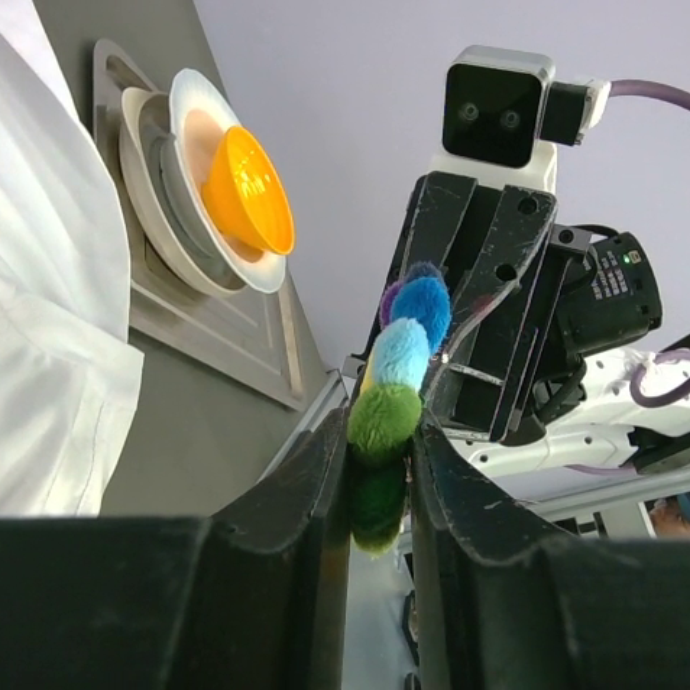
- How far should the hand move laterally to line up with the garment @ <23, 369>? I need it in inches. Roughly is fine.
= 7 left
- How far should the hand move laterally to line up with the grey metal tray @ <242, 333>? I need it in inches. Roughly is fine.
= 6 left
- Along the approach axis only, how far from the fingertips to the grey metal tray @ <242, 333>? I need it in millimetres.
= 300
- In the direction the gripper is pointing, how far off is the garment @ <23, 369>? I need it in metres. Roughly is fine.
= 0.09
